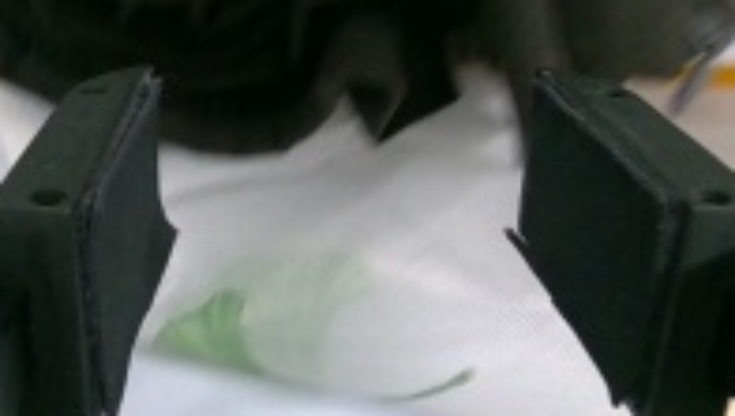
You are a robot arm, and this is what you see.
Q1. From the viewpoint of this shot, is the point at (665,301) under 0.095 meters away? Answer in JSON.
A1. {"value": true}

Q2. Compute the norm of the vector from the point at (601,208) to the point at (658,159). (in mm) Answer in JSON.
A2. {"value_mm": 7}

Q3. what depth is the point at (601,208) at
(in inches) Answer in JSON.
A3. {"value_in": 3.3}

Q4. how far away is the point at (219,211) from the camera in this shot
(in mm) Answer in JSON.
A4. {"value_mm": 175}

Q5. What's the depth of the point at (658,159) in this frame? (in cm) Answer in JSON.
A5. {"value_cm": 8.0}

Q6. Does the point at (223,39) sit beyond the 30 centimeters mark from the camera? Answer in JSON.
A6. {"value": false}

